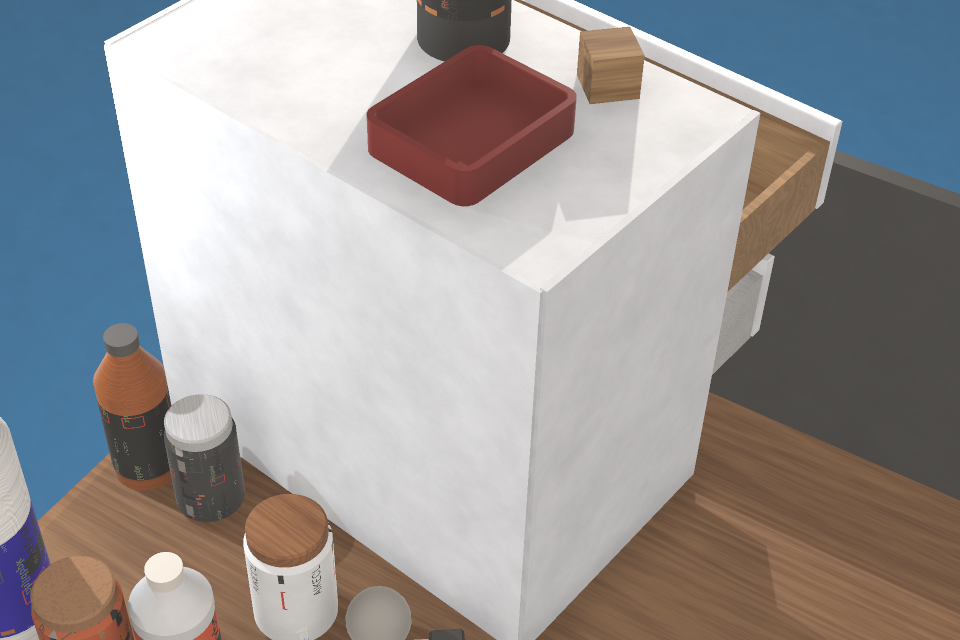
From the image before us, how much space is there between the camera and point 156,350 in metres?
2.852

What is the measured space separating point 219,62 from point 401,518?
16.51 inches

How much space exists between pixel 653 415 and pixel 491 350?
257 mm

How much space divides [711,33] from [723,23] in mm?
59

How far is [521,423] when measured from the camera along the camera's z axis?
3.557ft

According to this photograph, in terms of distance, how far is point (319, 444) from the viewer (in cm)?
131.5

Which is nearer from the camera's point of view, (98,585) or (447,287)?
(447,287)

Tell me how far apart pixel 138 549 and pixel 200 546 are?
57mm

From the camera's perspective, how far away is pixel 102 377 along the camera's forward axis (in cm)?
132.3

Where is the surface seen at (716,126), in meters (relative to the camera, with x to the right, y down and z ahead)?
(0.180, -0.147, 1.122)

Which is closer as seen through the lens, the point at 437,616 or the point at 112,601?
the point at 112,601

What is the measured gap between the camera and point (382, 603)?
1.252 meters

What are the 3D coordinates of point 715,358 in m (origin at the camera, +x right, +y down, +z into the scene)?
(0.217, 0.036, 1.360)

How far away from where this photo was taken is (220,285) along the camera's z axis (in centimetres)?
127.6

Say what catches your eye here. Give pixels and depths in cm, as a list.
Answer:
- cube (610, 65): 111.8 cm
- ball (378, 615): 124.6 cm

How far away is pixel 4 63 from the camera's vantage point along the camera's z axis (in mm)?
3535

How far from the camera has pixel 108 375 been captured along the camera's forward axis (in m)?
1.318

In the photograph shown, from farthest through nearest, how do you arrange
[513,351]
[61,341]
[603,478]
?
1. [61,341]
2. [603,478]
3. [513,351]
